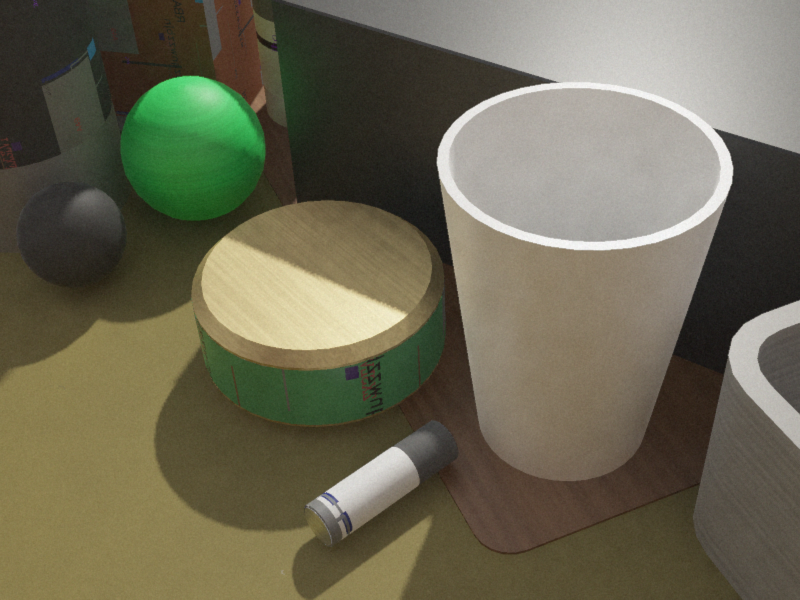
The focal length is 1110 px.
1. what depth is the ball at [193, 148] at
Roughly 412mm
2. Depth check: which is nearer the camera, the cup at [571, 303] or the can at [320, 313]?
The cup
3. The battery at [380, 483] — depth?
Roughly 328mm
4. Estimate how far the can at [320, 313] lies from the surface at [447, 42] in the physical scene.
Roughly 99mm
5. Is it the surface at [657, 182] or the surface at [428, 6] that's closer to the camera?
The surface at [657, 182]
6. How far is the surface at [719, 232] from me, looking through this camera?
Roughly 340mm
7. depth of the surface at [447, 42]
Roughly 364mm
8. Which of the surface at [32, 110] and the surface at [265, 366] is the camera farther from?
The surface at [32, 110]
